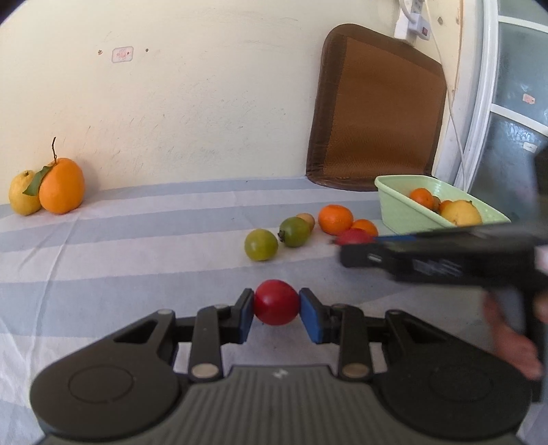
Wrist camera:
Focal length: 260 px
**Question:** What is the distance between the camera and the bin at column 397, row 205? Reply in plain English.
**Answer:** About 27.2cm.

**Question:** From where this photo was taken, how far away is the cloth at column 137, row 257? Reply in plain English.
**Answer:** Its depth is about 21.0cm.

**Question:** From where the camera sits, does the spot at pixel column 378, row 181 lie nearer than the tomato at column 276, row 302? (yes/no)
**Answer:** no

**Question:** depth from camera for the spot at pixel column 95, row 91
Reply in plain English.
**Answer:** I'd say 26.8cm.

